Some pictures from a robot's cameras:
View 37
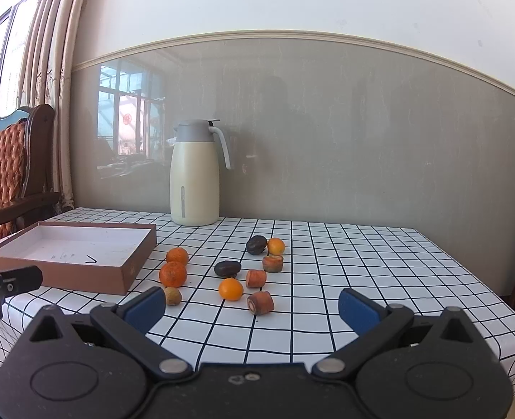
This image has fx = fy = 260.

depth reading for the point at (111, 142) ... 0.811 m
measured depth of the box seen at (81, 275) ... 0.328 m
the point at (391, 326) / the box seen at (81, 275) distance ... 0.405 m
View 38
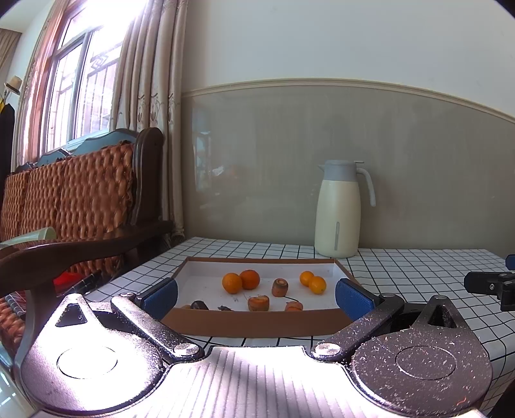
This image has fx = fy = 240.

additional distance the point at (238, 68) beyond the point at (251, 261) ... 0.254 m
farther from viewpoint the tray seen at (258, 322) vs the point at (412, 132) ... The point at (412, 132)
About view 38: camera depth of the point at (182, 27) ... 0.716 m
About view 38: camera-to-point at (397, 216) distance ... 0.721 m
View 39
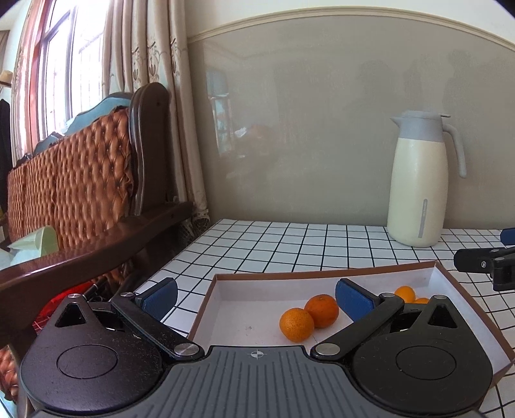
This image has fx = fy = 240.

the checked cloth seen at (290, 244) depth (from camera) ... 0.496 m
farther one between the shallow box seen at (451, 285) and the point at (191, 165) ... The point at (191, 165)
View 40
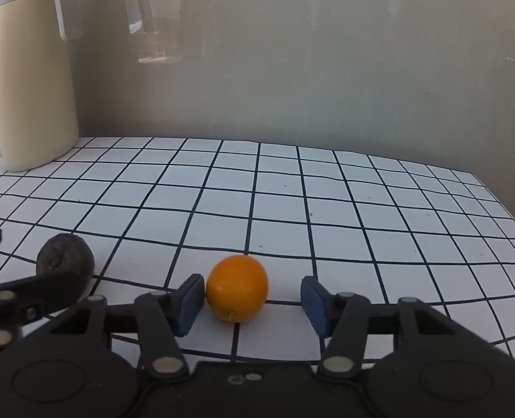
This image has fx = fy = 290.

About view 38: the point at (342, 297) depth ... 0.122 m
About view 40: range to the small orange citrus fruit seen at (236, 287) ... 0.117 m
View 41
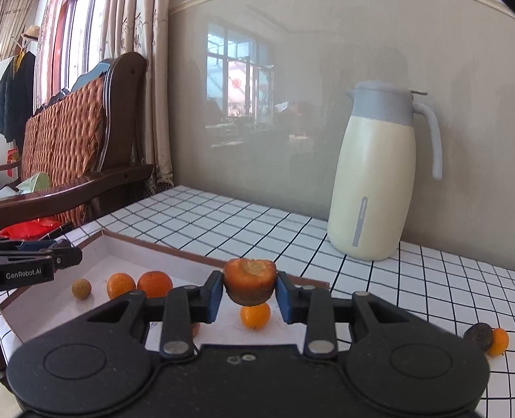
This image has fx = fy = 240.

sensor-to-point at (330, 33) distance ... 0.391 m
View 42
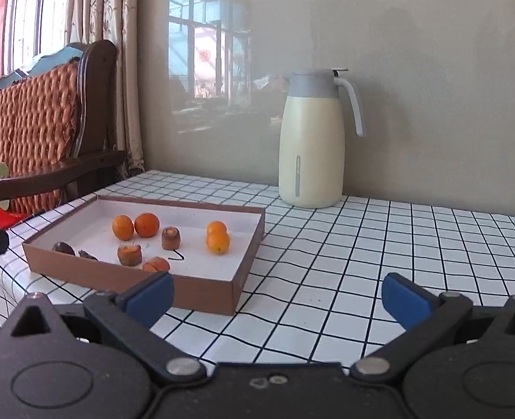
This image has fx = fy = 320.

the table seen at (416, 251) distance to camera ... 0.459 m
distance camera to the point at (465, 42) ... 0.503 m
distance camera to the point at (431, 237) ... 0.496 m
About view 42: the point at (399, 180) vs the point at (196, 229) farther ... The point at (399, 180)
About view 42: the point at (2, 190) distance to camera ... 0.532 m
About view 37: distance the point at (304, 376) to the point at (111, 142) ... 0.958 m
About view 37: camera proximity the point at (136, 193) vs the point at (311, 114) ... The point at (311, 114)
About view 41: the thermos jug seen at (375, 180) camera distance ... 0.320 m
